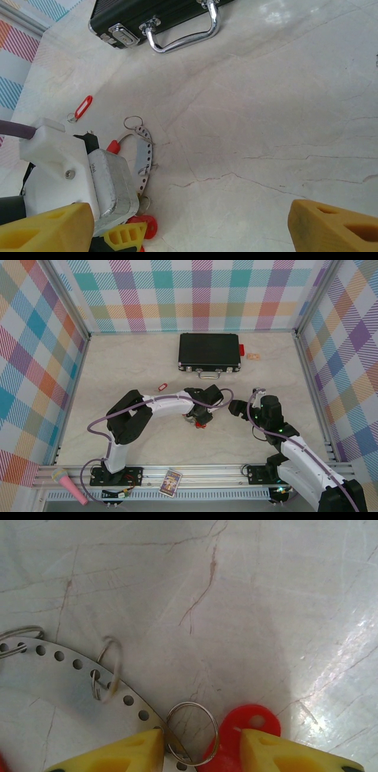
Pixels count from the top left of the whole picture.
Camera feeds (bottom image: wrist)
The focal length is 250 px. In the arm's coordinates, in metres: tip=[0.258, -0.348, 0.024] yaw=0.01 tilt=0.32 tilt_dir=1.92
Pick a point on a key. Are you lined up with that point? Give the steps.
Key: at (239, 719)
Where the gripper would land: (202, 735)
Offset right in the picture ≈ 0.014 m
Offset up in the picture ≈ 0.008 m
Picture right, in the arm's axes = (cos(yaw), sin(yaw)) = (cos(0.01), sin(0.01)) = (1.000, 0.010)
Picture up, in the arm's axes = (-sin(yaw), cos(yaw)) = (-0.010, 1.000)
Move = offset right × picture right + offset up × picture up = 0.014 × (1.000, 0.010) + 0.008 × (-0.010, 1.000) = (0.014, 0.008) m
New position = tip + move = (0.258, -0.348) + (0.014, 0.008) = (0.272, -0.340) m
Length of the move = √(0.014² + 0.008²) = 0.016 m
Lined up (within 0.02 m)? 0.016 < 0.02, so yes
